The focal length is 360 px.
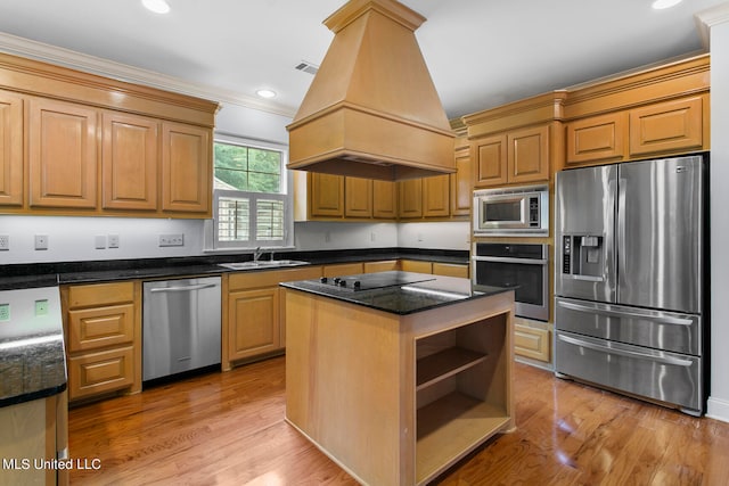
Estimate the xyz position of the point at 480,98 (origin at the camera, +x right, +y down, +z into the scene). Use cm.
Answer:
(129, -161, 404)

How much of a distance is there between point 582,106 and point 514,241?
1.29m

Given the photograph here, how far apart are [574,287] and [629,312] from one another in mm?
410

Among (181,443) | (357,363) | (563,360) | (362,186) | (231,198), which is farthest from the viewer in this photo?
(362,186)

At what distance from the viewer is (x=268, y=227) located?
166 inches

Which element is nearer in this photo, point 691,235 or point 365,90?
point 365,90

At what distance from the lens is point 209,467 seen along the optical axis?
1.97 m

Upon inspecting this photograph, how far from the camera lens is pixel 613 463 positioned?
2000 mm

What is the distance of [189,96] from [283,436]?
2.98 m

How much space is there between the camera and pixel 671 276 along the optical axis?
255 centimetres

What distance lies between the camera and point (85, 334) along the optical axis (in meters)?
2.61

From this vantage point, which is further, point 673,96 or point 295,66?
point 295,66

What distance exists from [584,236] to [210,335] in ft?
10.7

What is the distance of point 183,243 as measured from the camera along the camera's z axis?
11.8 feet

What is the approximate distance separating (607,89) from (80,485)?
4.32 m

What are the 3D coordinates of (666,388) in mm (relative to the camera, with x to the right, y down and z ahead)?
(2145, 1034, 2578)

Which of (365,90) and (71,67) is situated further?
(71,67)

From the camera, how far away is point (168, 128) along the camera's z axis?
3.16m

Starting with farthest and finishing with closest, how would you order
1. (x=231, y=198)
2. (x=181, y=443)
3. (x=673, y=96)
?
(x=231, y=198)
(x=673, y=96)
(x=181, y=443)

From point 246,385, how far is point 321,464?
49.9 inches

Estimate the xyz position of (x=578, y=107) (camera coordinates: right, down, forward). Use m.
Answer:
(1.83, -1.16, 3.12)

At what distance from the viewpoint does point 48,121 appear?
2645 millimetres

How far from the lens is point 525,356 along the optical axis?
3475 mm
